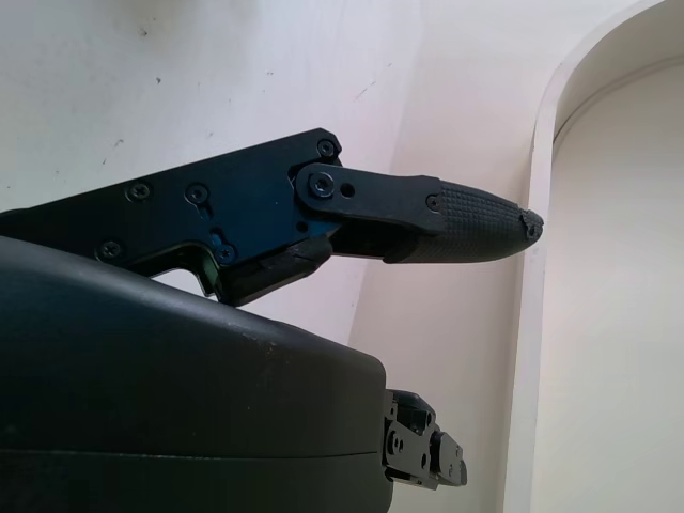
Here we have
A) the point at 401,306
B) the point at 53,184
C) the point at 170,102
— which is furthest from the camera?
the point at 401,306

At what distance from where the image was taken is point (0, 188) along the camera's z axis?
0.17 meters

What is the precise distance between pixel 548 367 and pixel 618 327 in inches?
4.68

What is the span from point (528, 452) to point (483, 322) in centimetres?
20.1

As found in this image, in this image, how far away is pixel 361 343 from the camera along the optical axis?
69.6 centimetres

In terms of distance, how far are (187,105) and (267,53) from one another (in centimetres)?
11.9

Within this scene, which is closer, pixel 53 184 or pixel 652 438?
pixel 53 184

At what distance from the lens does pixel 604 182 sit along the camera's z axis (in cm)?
70.3

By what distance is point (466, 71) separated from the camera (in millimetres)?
807

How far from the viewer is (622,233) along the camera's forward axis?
0.67 metres

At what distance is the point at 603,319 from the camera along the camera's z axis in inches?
25.14

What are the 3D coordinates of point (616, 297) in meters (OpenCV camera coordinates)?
(0.410, 0.062, 0.644)

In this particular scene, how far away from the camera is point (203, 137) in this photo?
0.29 metres

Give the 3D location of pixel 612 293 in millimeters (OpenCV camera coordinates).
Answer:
(406, 55, 646)

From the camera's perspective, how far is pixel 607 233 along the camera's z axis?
677 mm

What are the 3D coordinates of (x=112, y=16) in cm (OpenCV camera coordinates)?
(-12.4, -12.6, 21.7)

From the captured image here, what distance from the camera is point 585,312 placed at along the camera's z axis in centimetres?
64.9

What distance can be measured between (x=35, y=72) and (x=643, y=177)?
0.80 meters

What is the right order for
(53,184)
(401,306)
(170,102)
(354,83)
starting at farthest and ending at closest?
(401,306)
(354,83)
(170,102)
(53,184)

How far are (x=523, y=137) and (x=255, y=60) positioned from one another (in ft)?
1.83

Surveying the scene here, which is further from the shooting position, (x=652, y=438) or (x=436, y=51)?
(x=436, y=51)

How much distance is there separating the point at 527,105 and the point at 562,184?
161 millimetres

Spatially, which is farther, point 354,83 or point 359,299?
point 359,299
